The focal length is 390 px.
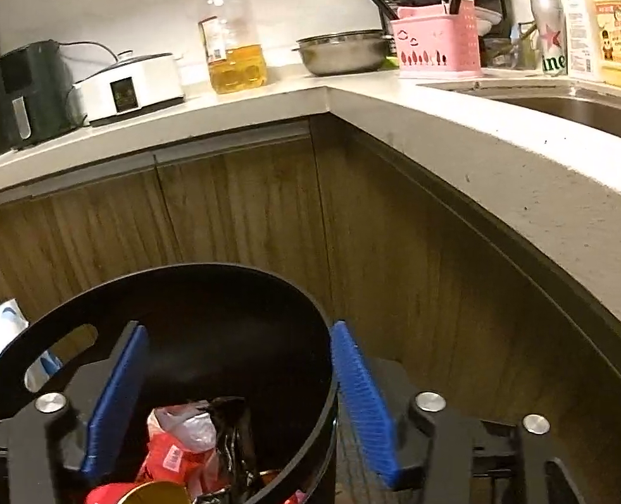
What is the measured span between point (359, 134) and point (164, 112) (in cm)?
40.8

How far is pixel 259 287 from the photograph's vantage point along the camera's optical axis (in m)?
0.268

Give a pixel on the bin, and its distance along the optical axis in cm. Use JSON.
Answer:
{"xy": [195, 368], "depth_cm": 31.6}

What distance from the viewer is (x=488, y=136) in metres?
0.200

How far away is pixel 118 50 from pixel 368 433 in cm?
129.6

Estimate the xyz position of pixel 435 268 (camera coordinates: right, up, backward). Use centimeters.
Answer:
(13.7, -1.9, -40.6)

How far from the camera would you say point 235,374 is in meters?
0.310

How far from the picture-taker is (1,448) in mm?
54

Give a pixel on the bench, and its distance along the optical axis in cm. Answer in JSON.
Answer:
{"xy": [371, 97], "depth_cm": 39.8}

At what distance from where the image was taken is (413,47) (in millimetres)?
595

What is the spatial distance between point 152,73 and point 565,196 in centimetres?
92.8

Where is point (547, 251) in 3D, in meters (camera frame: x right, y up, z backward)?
(0.119, -0.001, -0.166)

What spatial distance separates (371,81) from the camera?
1.969ft

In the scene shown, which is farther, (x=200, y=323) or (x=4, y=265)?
(x=4, y=265)

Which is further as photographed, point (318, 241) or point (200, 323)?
point (318, 241)

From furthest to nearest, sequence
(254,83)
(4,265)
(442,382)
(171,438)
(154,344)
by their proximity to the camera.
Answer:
(254,83) → (4,265) → (442,382) → (154,344) → (171,438)

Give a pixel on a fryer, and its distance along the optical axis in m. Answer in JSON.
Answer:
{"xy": [32, 93], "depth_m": 0.800}

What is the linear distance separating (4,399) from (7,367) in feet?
0.081

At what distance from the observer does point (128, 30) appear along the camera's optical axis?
977 millimetres

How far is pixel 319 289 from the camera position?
855 mm
